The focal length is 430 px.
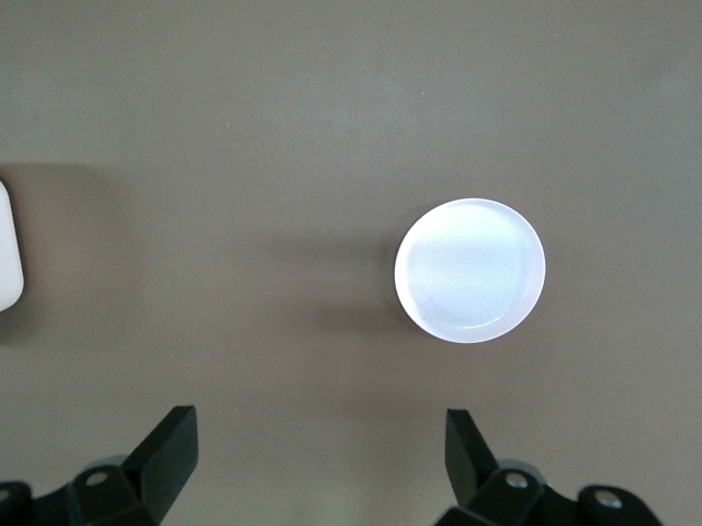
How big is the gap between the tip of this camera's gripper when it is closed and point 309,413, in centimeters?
46.6

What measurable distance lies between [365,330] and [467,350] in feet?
0.46

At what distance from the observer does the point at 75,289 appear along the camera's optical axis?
583 millimetres

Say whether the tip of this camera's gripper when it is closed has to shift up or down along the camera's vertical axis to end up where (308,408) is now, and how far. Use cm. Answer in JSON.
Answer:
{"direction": "down", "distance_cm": 14.3}

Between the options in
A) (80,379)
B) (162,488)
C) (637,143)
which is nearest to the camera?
(162,488)

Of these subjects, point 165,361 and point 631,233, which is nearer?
point 631,233

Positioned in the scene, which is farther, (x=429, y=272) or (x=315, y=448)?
(x=315, y=448)

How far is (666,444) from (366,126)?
0.59 m

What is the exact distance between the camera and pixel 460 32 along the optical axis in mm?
489

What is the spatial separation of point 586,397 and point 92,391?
0.70 meters

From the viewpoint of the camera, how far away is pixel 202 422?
0.61 m

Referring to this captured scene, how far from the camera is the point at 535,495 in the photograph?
0.325 ft

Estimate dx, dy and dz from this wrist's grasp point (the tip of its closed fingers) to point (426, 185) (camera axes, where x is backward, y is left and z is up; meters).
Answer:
(-0.363, -0.101, 0.158)

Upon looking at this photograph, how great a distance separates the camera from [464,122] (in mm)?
509

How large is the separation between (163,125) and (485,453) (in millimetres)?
545

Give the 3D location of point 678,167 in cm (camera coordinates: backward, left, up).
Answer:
(-50.5, -39.0, 11.7)

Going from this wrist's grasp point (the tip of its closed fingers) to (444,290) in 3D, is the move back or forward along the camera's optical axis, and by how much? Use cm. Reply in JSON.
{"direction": "forward", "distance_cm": 38.3}

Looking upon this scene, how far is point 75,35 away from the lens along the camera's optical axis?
514 millimetres

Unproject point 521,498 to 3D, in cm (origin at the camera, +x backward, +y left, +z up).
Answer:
(-9.8, -3.9, -5.4)

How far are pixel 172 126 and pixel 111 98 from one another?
0.277 ft

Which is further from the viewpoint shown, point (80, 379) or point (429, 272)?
point (80, 379)

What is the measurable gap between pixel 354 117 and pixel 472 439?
1.493 feet

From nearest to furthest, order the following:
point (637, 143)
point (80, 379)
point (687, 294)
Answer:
point (637, 143), point (687, 294), point (80, 379)

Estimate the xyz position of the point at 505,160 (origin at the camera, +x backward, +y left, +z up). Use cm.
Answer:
(-51.5, -18.4, 12.7)

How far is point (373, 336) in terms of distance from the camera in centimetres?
57.2

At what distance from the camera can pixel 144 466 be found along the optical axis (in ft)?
0.37

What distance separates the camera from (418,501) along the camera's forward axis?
0.62 m
